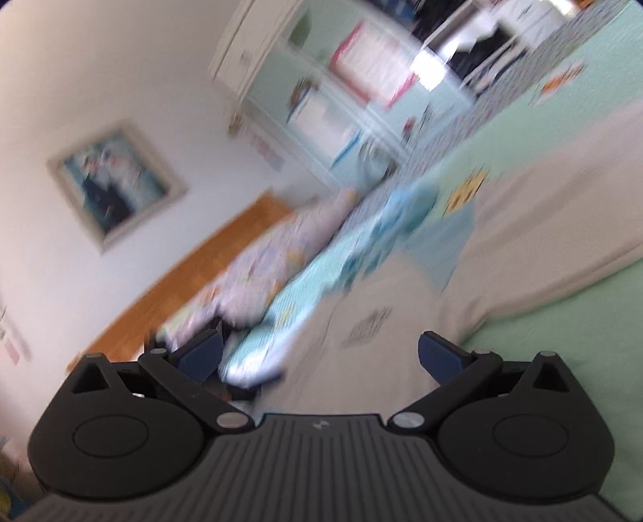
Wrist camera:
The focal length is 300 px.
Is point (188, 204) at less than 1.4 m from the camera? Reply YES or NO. NO
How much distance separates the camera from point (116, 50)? Approximately 1.39 m
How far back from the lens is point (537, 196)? Approximately 0.19 m
